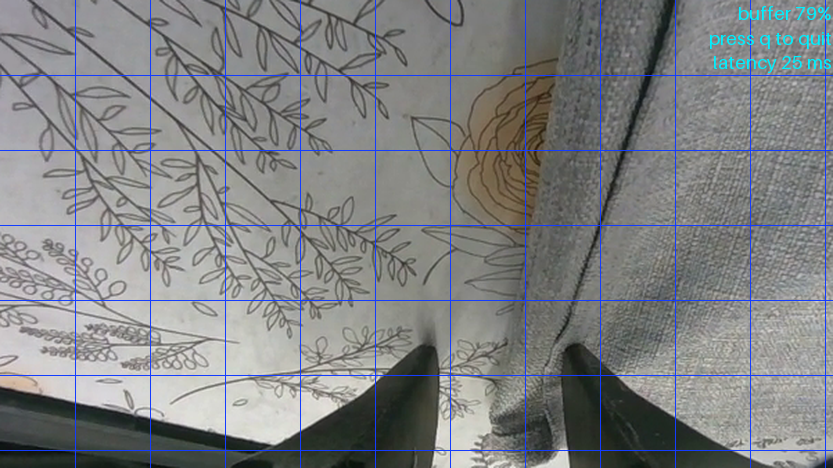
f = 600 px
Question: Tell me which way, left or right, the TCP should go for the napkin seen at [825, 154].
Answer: Right.

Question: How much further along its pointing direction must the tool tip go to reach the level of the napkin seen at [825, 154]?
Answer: 0.5 inches.

